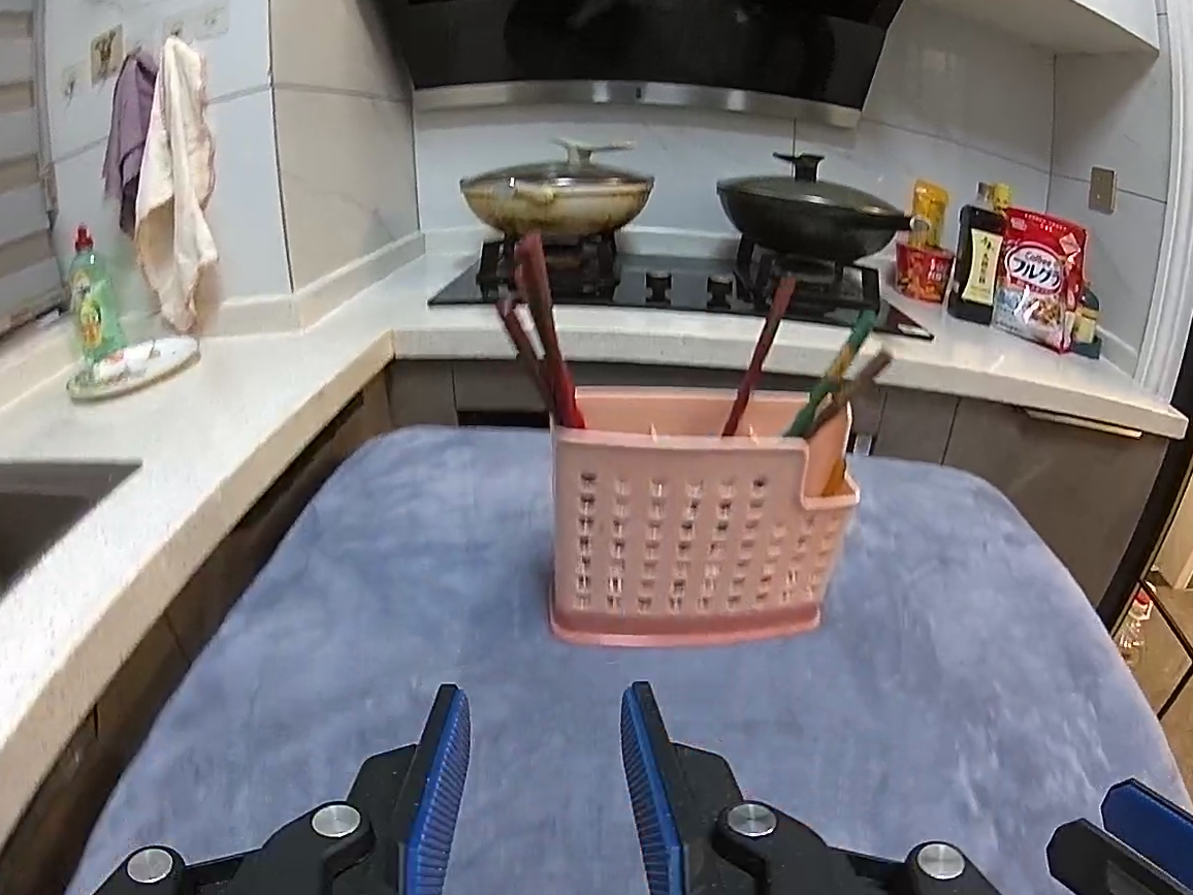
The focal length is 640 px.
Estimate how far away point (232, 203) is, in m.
0.711
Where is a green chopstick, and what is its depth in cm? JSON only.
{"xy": [830, 383], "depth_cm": 29.6}
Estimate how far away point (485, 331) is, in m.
0.780
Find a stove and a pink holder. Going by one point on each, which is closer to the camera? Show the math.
Stove: at (589, 270), depth ~ 98.6 cm
Pink holder: at (686, 537), depth ~ 35.1 cm
Compare the depths: 35.1 < 98.6
Closer to the camera: pink holder
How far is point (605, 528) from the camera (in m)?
0.350
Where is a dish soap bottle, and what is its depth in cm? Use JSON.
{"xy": [102, 337], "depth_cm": 78.4}
